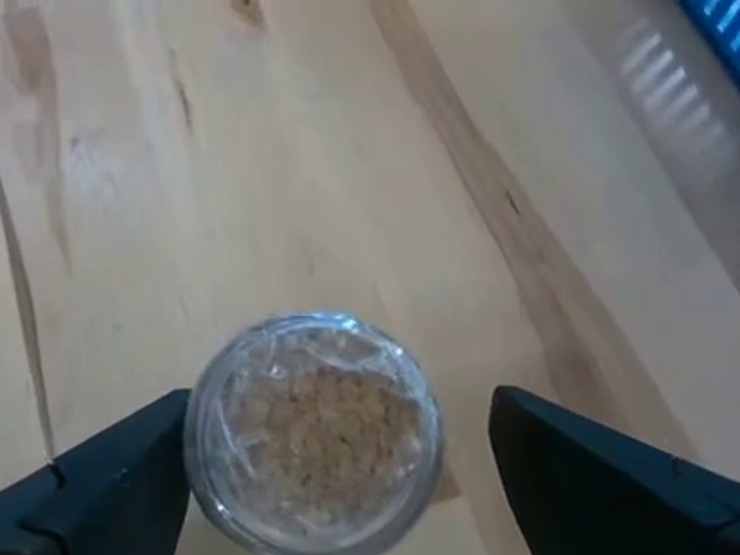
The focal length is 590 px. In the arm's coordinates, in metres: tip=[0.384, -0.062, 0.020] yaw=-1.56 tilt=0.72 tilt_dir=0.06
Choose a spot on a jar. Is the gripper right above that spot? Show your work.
Jar: at (313, 440)
Going straight down, the gripper lands at: (357, 418)
Error right in the image ≈ -0.008 m
Error up in the image ≈ -0.009 m
Image right, in the arm's axes = (cos(yaw), sin(yaw)) = (cos(-1.56), sin(-1.56)) = (0.011, -1.000)
Image up, in the arm's axes = (-sin(yaw), cos(yaw)) = (1.000, 0.011)
Move = error right × image right + error up × image up = -0.008 × (0.011, -1.000) + (-0.009) × (1.000, 0.011) = (-0.009, 0.008) m
Goal = tip + move = (0.384, -0.062) + (-0.009, 0.008) = (0.375, -0.054) m
Length of the move = √((-0.009)² + 0.008²) = 0.012 m
Lined up (within 0.02 m)? 0.012 < 0.02, so yes
